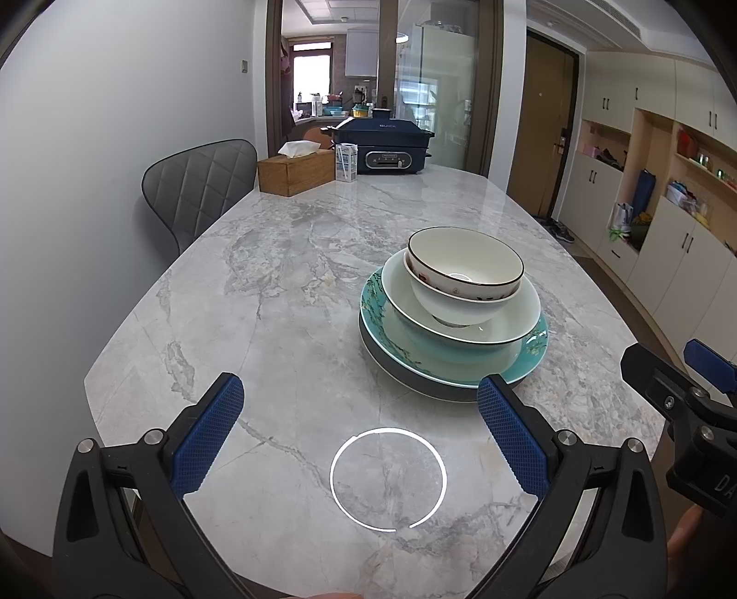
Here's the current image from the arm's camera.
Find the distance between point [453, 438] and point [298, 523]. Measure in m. 0.145 m
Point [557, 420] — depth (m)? 0.216 m
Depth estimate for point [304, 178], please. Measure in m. 0.706 m
